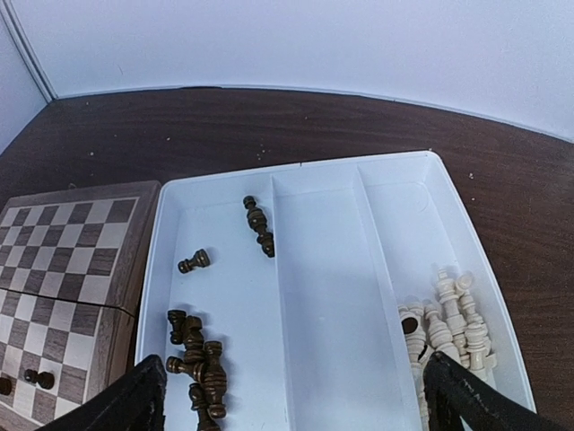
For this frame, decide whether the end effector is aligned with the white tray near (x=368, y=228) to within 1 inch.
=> No.
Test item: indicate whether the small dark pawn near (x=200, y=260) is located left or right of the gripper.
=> Left.
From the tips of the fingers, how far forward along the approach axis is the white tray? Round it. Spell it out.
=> Seven inches.
